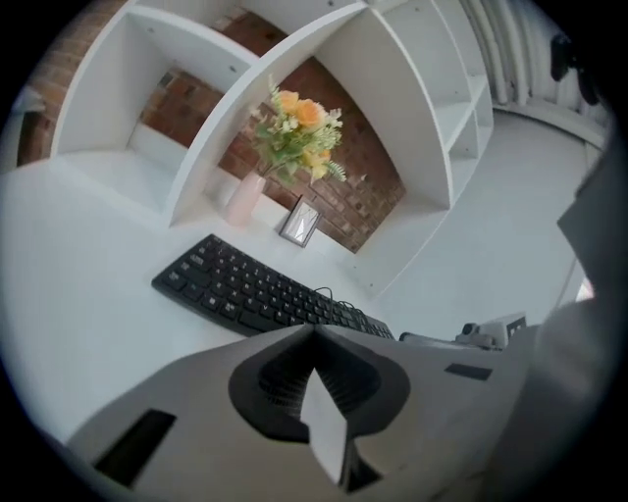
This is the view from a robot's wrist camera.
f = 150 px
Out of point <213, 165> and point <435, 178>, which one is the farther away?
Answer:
Point <435, 178>.
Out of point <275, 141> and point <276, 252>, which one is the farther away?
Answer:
Point <276, 252>.
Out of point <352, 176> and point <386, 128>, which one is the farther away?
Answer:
Point <352, 176>.
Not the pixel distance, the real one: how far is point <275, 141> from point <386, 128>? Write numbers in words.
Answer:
Sixteen inches.
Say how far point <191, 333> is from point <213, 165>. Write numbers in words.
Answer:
Thirteen inches.
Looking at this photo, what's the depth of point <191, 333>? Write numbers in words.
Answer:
Four inches.
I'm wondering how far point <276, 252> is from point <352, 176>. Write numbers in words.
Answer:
Eighteen inches.
